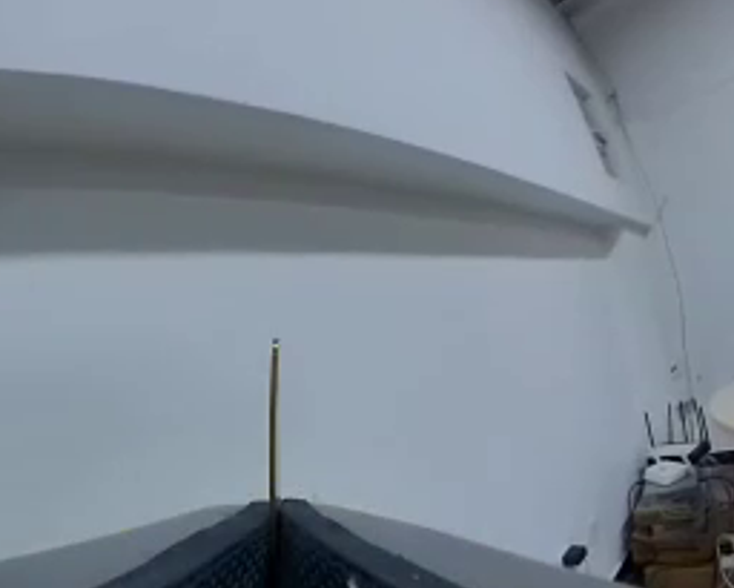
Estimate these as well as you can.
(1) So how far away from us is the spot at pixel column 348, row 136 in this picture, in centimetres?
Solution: About 68.2 centimetres
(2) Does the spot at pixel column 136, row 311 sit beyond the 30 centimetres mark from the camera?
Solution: Yes
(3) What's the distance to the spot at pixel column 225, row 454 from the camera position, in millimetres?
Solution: About 555 millimetres
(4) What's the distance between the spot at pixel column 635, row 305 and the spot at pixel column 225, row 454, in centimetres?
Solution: About 229.8 centimetres
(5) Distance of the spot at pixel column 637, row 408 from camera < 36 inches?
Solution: No
